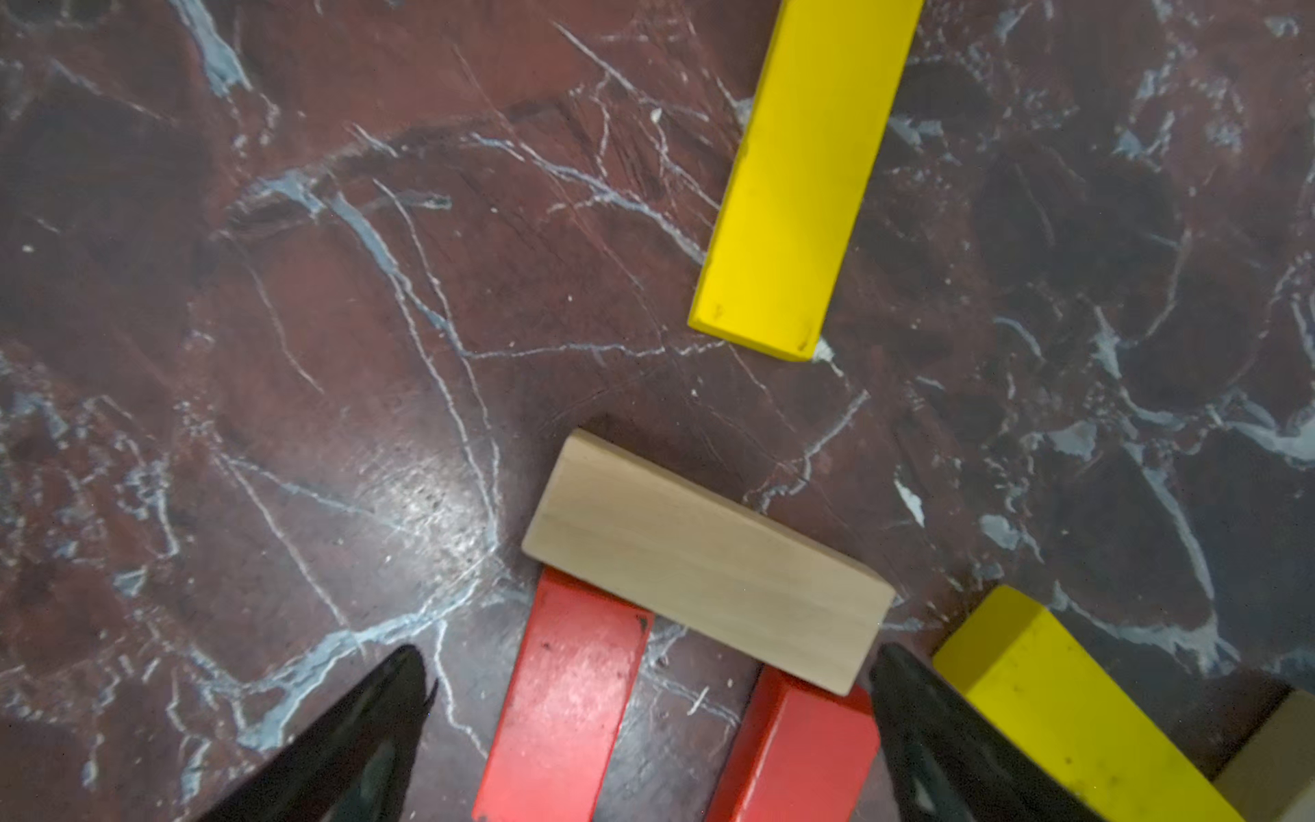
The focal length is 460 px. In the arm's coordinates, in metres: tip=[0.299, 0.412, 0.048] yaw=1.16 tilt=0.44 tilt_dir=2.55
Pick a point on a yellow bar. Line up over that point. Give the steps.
Yellow bar: at (837, 53)
Spot straight below the gripper: (643, 620)
Error right in the image ≈ 0.042 m
Error up in the image ≈ 0.125 m
Image right, in the arm's axes = (cos(yaw), sin(yaw)) = (cos(1.16), sin(1.16)) = (0.399, 0.917)
Image up, in the arm's axes = (-sin(yaw), cos(yaw)) = (-0.917, 0.399)
Move = error right × image right + error up × image up = 0.042 × (0.399, 0.917) + 0.125 × (-0.917, 0.399) = (-0.098, 0.088) m
Target = tip + move = (0.299, 0.412) + (-0.098, 0.088) = (0.201, 0.500) m
Length of the move = √((-0.098)² + 0.088²) = 0.132 m
Already lined up (within 0.02 m)? 0.132 ≥ 0.02, so no
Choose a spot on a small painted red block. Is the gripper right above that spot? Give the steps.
Small painted red block: at (586, 631)
Spot straight below the gripper: (643, 620)
Error right in the image ≈ -0.014 m
Error up in the image ≈ -0.002 m
Image right, in the arm's axes = (cos(yaw), sin(yaw)) = (cos(1.16), sin(1.16)) = (0.399, 0.917)
Image up, in the arm's axes = (-sin(yaw), cos(yaw)) = (-0.917, 0.399)
Move = error right × image right + error up × image up = -0.014 × (0.399, 0.917) + (-0.002) × (-0.917, 0.399) = (-0.004, -0.014) m
Target = tip + move = (0.299, 0.412) + (-0.004, -0.014) = (0.295, 0.398) m
Length of the move = √((-0.004)² + (-0.014)²) = 0.015 m
Lined up (within 0.02 m)? 0.015 < 0.02, so yes
